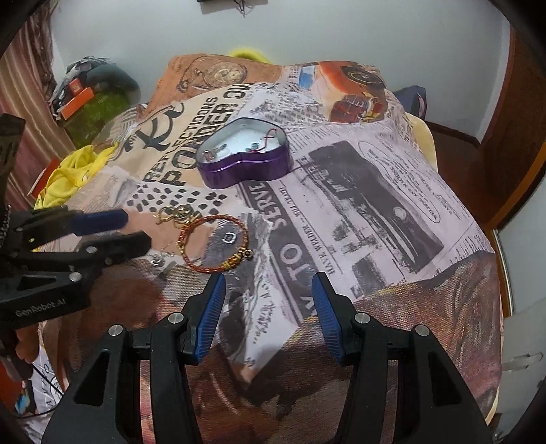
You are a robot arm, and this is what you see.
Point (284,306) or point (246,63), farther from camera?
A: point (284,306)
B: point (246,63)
B: point (246,63)
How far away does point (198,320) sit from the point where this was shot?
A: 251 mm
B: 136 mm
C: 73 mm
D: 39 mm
C: 73 mm
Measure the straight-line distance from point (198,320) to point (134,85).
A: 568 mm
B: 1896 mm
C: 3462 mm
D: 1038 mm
B: 1896 mm
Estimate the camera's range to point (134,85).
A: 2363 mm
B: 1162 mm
B: 1162 mm
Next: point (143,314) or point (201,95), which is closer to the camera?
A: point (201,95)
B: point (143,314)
B: point (143,314)
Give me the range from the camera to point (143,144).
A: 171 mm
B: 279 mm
B: 279 mm
